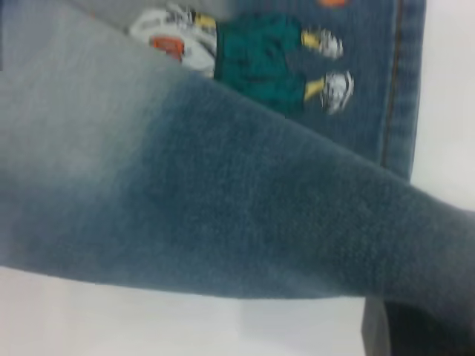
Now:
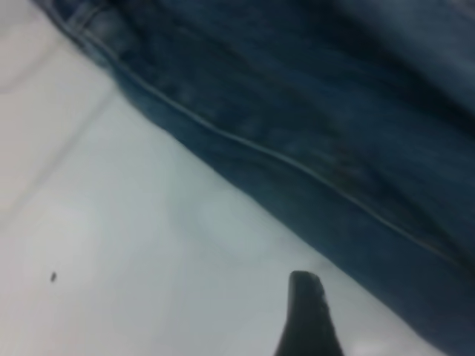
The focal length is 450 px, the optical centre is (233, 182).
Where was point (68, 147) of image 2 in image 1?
out of view
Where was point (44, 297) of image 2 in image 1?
out of view
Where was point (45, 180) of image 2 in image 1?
out of view
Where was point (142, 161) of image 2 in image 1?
out of view
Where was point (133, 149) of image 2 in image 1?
out of view
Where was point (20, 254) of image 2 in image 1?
out of view
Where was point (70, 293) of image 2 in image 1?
out of view
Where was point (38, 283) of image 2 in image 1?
out of view
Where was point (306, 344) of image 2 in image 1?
on the gripper
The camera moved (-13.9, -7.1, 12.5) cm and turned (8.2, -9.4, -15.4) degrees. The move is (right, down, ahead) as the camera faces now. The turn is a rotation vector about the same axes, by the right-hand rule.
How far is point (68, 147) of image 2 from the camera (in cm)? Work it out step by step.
Same point in image 1: out of view, so can't triangulate
Depth ≈ 25.7 cm
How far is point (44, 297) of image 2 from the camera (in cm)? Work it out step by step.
Same point in image 1: out of view, so can't triangulate
Depth ≈ 24.0 cm
